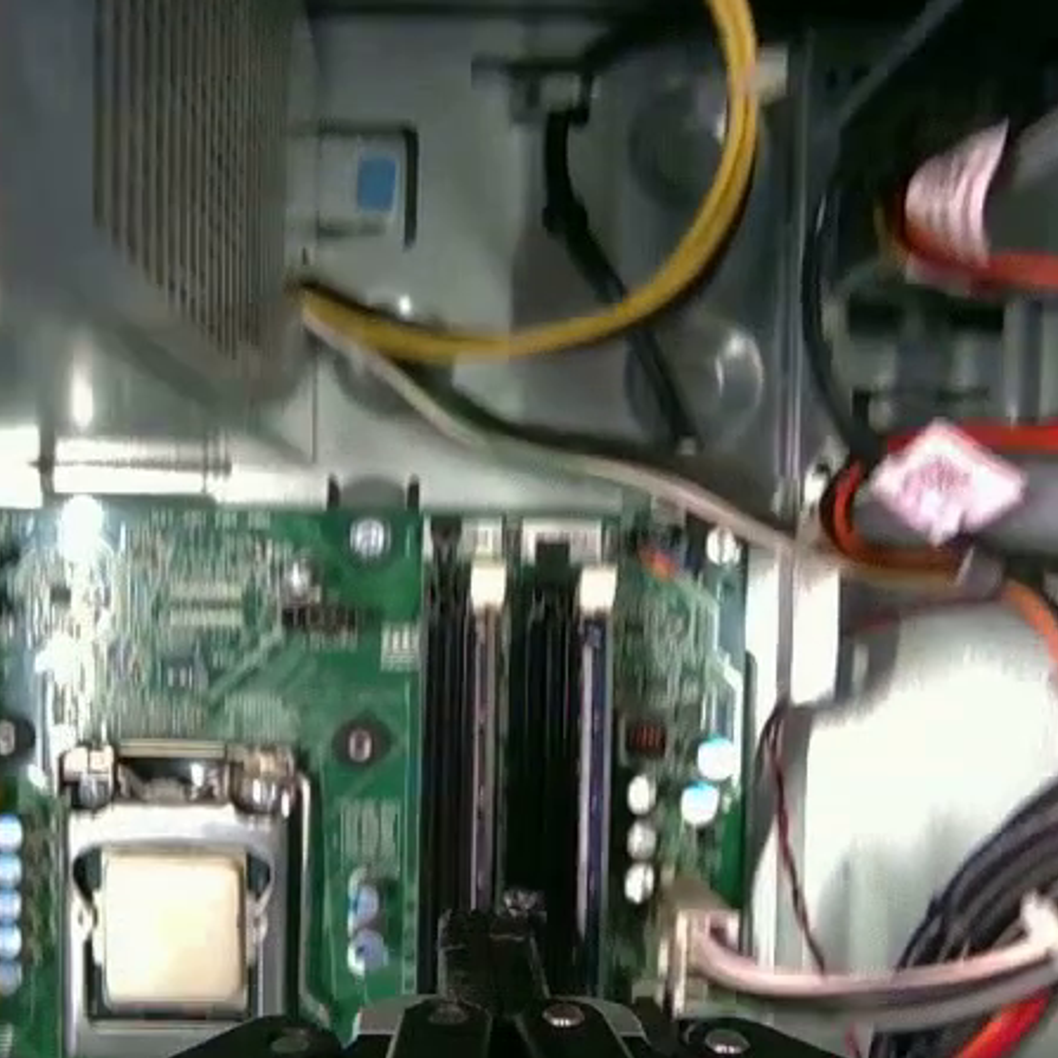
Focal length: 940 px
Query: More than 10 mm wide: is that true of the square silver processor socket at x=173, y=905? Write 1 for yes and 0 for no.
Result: 1
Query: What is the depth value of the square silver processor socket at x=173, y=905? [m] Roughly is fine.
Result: Roughly 0.19 m.
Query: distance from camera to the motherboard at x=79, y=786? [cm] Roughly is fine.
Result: Roughly 19 cm.
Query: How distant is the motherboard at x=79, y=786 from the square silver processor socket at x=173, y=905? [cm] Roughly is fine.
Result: Roughly 3 cm.
